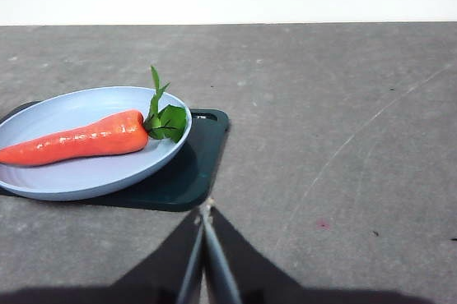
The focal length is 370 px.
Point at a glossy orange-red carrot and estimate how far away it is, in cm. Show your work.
Location: (119, 133)
Edges: (9, 164), (143, 127)
Apparent span = sqrt((143 - 9)^2 + (164 - 127)^2) = 139 px
Real span ≈ 12.7 cm
Depth = focal length * real span / apparent span = 370 * 12.7 / 139 = 33.8 cm
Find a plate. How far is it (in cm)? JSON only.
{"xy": [79, 178], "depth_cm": 33.9}
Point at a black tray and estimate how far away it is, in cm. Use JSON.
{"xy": [182, 184], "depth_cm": 32.4}
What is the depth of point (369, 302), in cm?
5.5
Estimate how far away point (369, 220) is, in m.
0.283
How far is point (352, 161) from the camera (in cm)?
34.5
